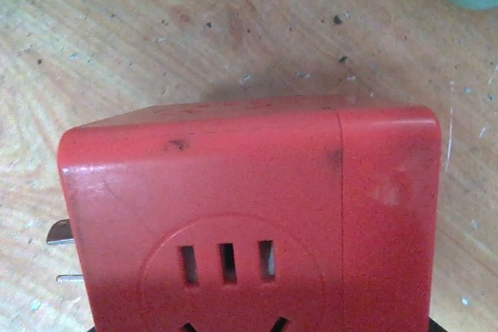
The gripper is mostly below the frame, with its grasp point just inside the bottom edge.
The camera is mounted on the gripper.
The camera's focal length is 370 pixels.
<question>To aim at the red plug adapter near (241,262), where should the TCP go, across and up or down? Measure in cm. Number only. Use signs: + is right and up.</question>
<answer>-0.5, 3.4</answer>
